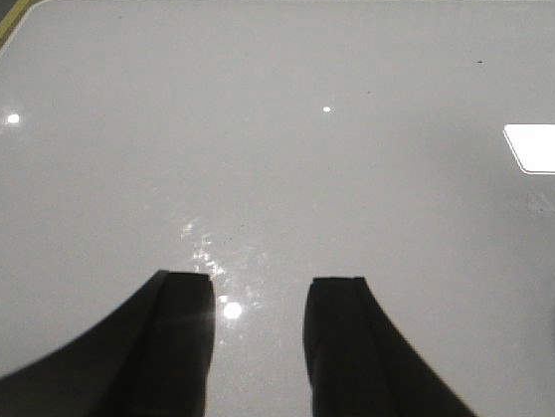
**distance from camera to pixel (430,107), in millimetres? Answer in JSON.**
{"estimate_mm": 579}

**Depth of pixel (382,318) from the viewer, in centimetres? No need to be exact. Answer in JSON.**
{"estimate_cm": 10}

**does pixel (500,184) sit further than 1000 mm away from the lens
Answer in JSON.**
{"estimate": false}

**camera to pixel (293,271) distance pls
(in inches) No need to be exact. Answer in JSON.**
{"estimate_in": 17}

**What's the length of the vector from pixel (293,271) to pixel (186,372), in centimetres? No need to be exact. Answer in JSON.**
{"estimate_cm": 34}

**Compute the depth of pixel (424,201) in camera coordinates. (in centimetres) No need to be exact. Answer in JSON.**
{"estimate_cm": 48}

